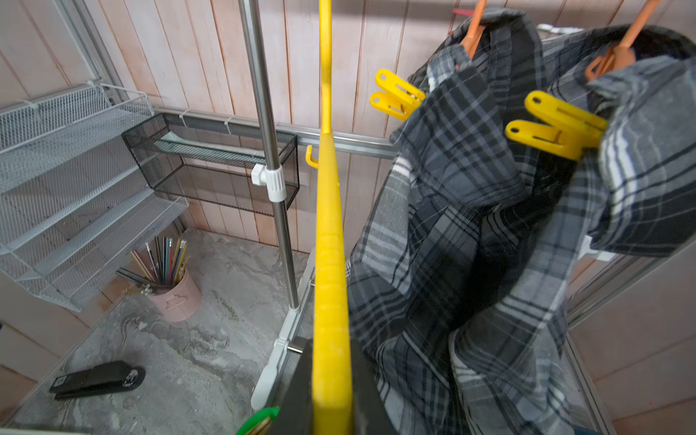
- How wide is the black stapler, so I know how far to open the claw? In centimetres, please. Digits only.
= 5.8
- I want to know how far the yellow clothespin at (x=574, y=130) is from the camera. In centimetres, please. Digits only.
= 12.5
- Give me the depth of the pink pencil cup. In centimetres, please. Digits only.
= 57.7
